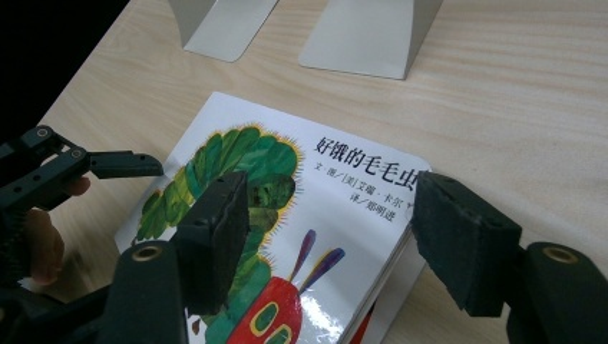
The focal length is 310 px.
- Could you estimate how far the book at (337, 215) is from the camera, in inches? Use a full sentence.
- Relative to the camera, the book at (337, 215) sits at a depth of 5.7 inches.
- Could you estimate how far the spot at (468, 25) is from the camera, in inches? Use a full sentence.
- Relative to the camera, the spot at (468, 25) sits at a depth of 6.9 inches.
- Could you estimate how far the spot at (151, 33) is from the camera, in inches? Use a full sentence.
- Relative to the camera, the spot at (151, 33) sits at a depth of 14.0 inches.
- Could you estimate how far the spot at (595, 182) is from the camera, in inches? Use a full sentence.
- Relative to the camera, the spot at (595, 182) sits at a depth of 4.9 inches.
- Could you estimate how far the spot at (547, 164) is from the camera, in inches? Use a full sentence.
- Relative to the camera, the spot at (547, 164) sits at a depth of 5.3 inches.
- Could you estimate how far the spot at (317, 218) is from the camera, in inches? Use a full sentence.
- Relative to the camera, the spot at (317, 218) sits at a depth of 5.9 inches.
